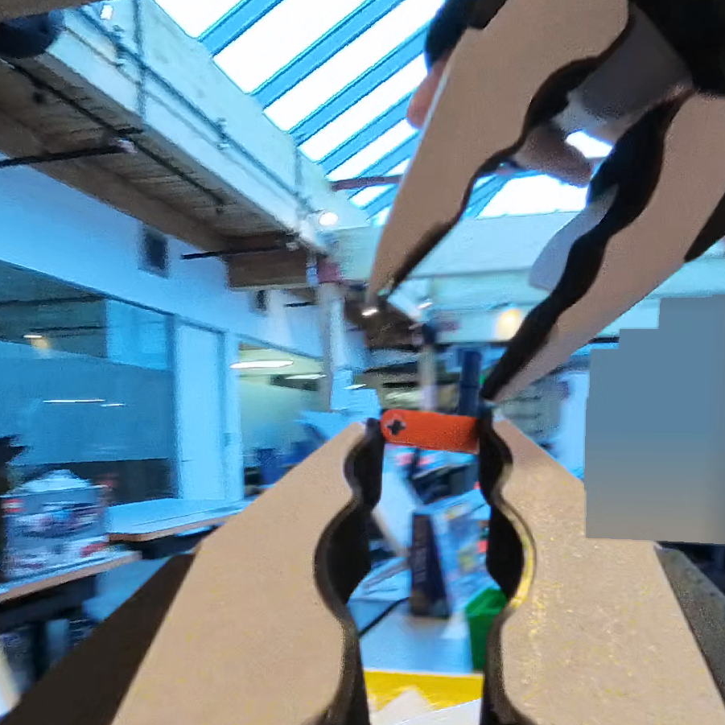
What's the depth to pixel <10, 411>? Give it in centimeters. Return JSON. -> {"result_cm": 515.5}
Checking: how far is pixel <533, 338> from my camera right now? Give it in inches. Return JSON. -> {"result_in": 6.6}
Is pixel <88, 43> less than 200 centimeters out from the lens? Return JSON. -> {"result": false}
